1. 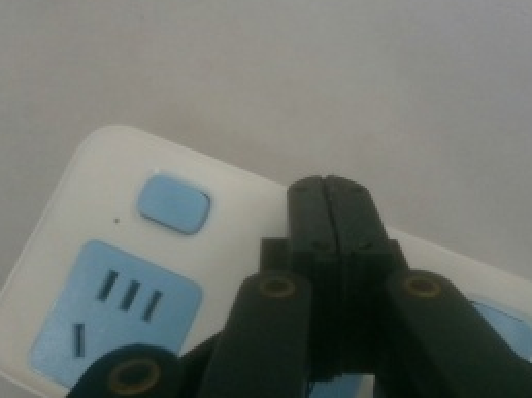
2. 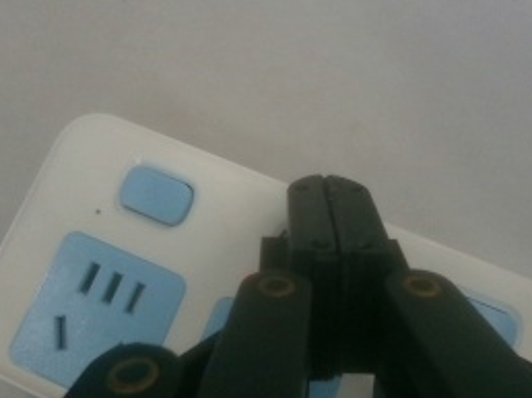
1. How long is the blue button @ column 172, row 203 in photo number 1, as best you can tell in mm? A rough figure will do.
19
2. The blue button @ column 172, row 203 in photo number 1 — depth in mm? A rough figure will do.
116
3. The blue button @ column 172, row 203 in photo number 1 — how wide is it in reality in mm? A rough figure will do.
12
